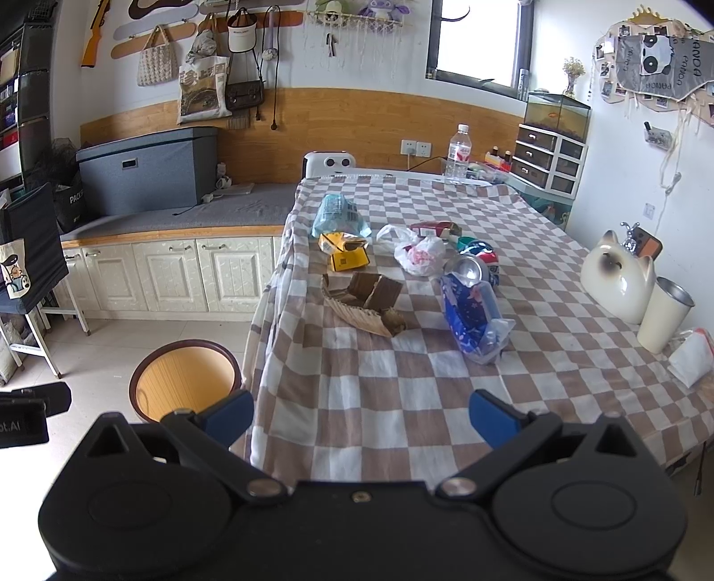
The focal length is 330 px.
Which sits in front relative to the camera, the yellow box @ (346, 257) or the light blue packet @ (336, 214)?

Looks like the yellow box.

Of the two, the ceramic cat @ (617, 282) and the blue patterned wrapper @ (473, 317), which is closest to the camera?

That would be the blue patterned wrapper.

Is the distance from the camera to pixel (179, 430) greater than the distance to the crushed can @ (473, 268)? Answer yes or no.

No.

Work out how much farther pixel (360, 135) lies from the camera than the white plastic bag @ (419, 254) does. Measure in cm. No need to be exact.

About 122 cm.

